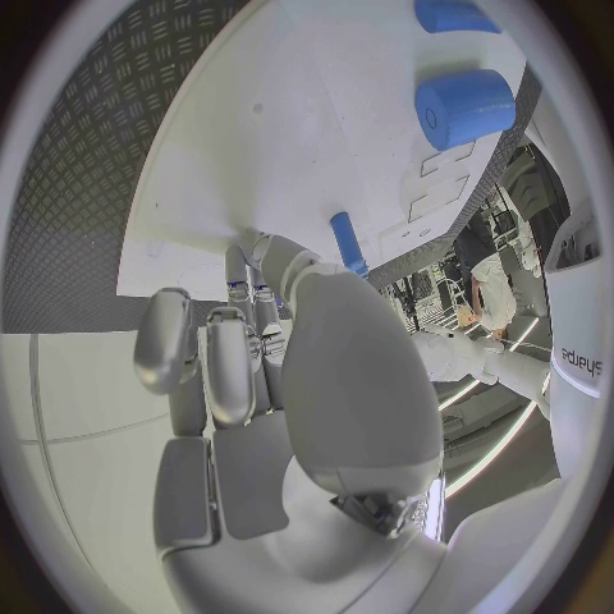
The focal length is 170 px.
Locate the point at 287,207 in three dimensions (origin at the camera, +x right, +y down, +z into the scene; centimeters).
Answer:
(-1.0, -6.0, 12.3)

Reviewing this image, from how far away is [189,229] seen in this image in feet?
0.345

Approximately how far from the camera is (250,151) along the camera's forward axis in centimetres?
7.5

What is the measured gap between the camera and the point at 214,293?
21.1 centimetres

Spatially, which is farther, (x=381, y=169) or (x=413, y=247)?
(x=413, y=247)

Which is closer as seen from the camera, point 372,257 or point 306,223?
point 306,223

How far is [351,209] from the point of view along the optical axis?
0.475 ft

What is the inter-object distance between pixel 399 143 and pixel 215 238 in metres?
0.149

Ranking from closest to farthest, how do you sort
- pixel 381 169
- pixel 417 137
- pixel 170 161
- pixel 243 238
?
1. pixel 170 161
2. pixel 417 137
3. pixel 381 169
4. pixel 243 238

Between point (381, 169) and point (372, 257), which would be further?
point (372, 257)

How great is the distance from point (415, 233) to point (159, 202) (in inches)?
12.05

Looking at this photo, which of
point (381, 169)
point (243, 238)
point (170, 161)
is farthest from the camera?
point (243, 238)

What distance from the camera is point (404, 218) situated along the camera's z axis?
0.576ft

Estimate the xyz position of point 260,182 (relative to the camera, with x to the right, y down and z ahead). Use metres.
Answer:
(-0.025, -0.061, 0.094)

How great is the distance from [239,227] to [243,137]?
63 millimetres

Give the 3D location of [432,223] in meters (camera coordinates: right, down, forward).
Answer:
(0.205, -0.103, 0.210)

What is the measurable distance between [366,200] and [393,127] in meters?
0.064

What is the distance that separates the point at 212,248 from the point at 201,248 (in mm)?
10

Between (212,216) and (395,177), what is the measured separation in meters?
0.146

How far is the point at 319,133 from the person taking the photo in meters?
0.075

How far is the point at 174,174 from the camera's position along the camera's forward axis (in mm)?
66

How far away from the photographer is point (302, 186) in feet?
0.354

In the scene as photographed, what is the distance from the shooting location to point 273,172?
3.57 inches
